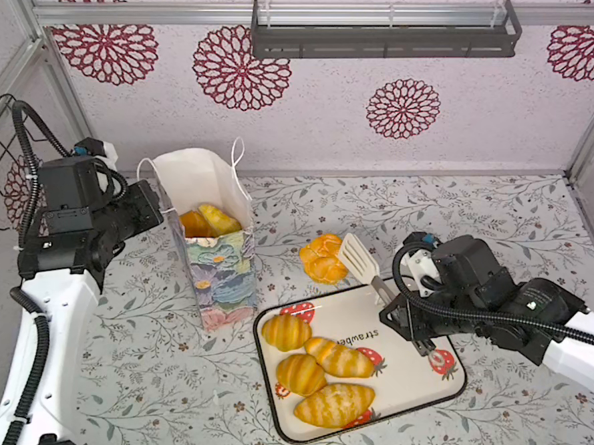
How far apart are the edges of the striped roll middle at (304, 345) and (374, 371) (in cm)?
13.6
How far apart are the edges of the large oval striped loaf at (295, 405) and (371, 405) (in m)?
0.13
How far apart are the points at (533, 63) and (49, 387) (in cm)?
104.7
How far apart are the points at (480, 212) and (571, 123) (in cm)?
30.3
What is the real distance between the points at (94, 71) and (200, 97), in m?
0.22
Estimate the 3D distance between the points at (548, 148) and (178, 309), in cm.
96.1
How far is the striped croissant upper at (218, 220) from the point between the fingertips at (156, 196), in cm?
17.7
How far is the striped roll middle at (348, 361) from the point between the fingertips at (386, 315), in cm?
17.6
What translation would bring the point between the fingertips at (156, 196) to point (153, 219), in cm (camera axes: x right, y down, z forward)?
2.8, 3.8, -9.8
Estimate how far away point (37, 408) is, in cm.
42.4
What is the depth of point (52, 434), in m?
0.41
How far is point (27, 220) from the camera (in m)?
0.56
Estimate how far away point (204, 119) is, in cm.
115.7
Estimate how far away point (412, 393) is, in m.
0.88
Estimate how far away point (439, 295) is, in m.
0.66
